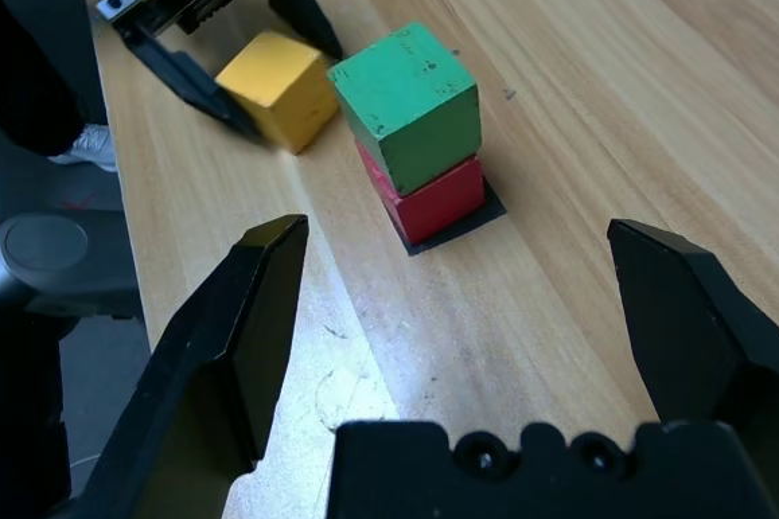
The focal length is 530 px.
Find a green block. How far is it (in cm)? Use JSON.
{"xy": [408, 94], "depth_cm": 19.1}
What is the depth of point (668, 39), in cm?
28.3
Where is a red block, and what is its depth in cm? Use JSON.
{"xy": [423, 213], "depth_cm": 23.3}
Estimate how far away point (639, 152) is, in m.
0.251
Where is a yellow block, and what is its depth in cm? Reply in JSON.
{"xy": [276, 75], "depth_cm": 26.3}
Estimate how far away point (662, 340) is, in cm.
10.3
